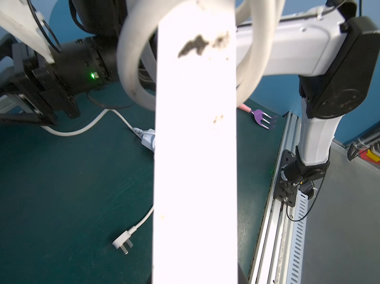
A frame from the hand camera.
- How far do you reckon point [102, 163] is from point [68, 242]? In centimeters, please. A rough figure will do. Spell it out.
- seventeen centimetres
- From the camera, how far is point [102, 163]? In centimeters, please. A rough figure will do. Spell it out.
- forty-two centimetres
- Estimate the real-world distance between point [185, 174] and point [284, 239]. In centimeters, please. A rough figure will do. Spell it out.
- fifty-two centimetres
